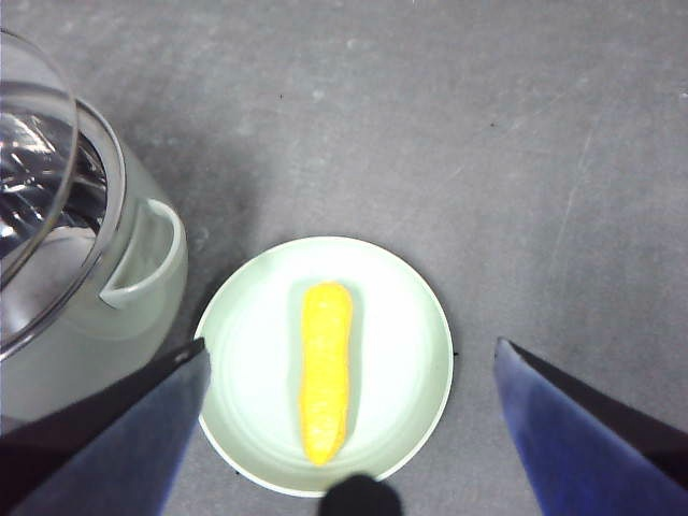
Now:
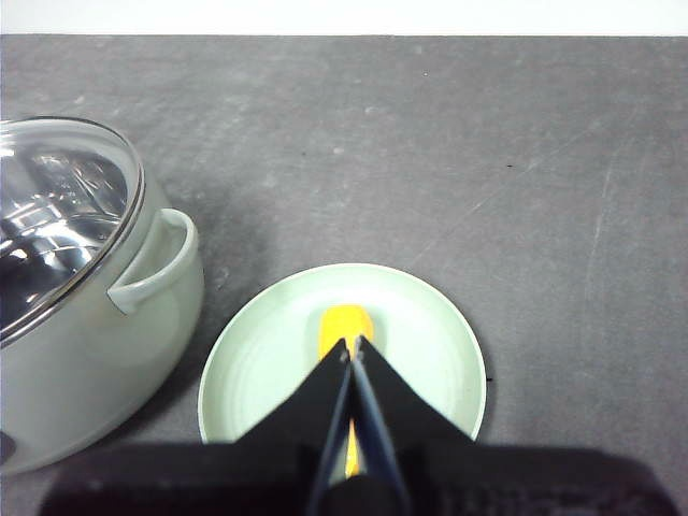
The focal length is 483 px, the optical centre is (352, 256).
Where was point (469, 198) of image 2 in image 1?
[450, 161]
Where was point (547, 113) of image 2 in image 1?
[536, 62]
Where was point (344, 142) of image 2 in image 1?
[324, 84]
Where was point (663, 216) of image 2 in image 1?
[633, 192]
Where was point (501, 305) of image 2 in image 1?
[472, 281]
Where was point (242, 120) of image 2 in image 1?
[212, 47]
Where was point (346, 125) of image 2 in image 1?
[326, 62]
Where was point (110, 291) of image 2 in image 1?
[102, 294]
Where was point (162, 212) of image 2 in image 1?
[147, 202]
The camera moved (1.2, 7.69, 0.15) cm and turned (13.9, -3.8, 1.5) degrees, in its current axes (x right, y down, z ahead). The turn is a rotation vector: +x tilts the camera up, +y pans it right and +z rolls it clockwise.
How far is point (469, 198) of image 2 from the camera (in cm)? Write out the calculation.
In image 1: (450, 161)
Lens distortion: small
With the camera's turn undone = (450, 161) rotated by (-13.9, 3.8, -1.5) degrees = (481, 276)
Parallax in y = 276 - 198 = 78 px
Pixels from centre = 276 - 256 = 20 px
Depth = (focal length * move down - pixels from centre * move ahead) / parallax = (483 * 7.69 - 20 * 0.15) / 78 = (3714.27 - 3) / 78 = 3711.27 / 78 = 47.6 cm
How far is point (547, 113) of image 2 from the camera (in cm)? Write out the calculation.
In image 1: (536, 62)
Lens distortion: small
With the camera's turn undone = (536, 62) rotated by (-13.9, 3.8, -1.5) degrees = (557, 180)
Parallax in y = 180 - 113 = 67 px
Pixels from centre = 180 - 256 = -76 px
Depth = (focal length * move down - pixels from centre * move ahead) / parallax = (483 * 7.69 - (-76) * 0.15) / 67 = (3714.27 - (-11.4)) / 67 = 3725.67 / 67 = 55.6 cm
